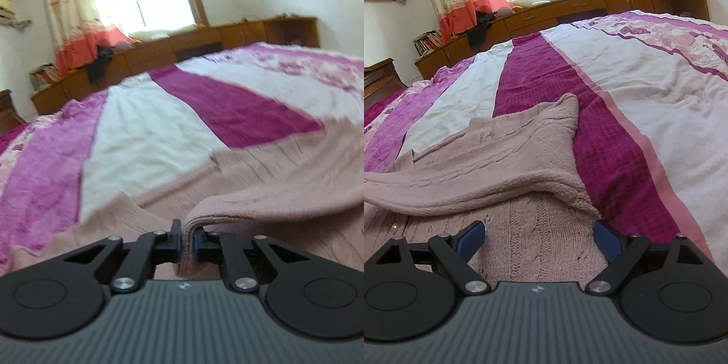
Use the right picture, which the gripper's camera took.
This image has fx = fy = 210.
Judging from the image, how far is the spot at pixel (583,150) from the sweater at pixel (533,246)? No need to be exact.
approximately 105 mm
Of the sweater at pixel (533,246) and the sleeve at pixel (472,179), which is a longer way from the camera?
the sleeve
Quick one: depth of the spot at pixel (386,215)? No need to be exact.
approximately 219 mm
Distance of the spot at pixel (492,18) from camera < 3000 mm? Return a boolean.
true
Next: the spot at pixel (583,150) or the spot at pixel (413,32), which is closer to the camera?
the spot at pixel (583,150)
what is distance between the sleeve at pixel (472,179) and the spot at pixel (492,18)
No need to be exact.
approximately 2474 mm
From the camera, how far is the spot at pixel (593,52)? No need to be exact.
approximately 435 mm
